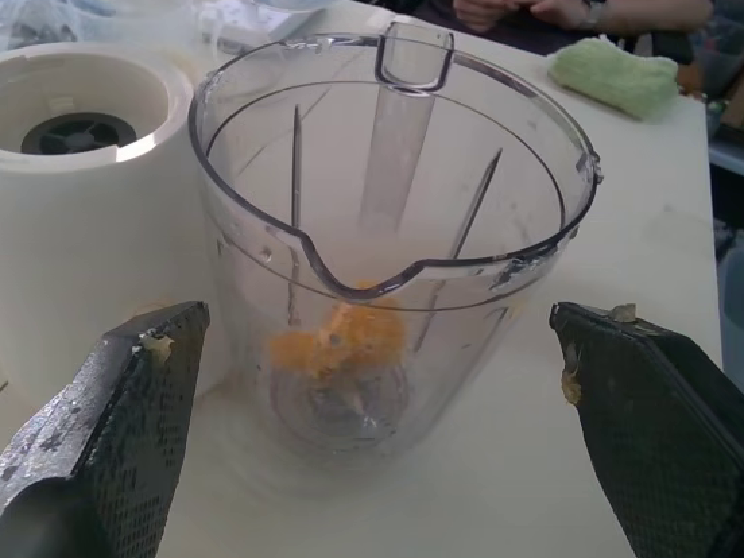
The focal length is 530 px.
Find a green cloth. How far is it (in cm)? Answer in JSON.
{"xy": [635, 84], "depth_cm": 56.4}
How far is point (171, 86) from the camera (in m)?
0.231
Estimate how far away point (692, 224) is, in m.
0.458
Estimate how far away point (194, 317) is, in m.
0.092
